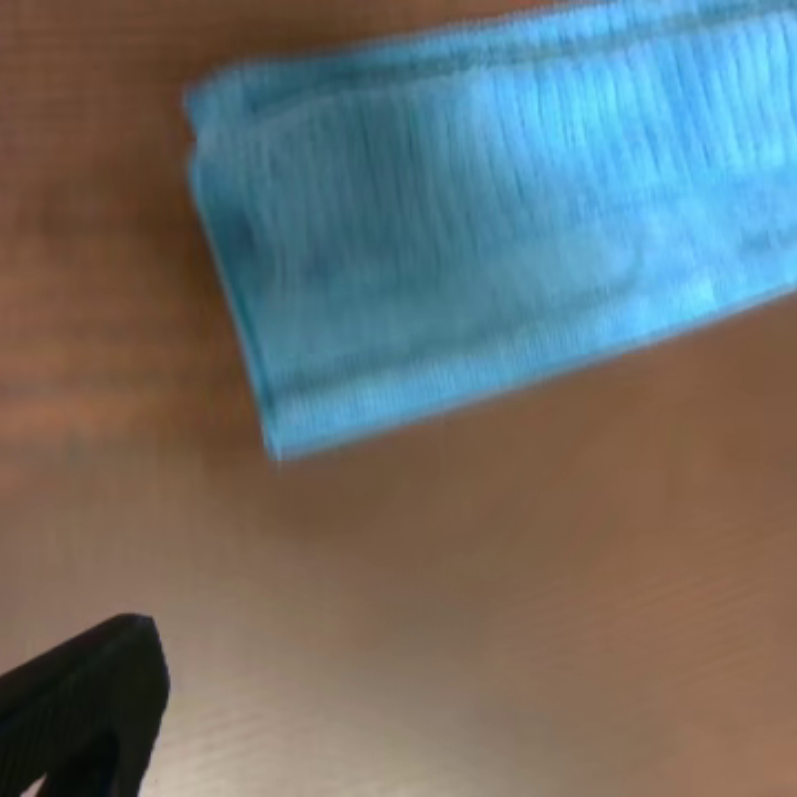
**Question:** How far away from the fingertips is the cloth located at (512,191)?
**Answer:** ~0.183m.

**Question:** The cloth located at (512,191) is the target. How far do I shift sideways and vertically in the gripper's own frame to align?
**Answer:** 0.009m right / 0.028m up.

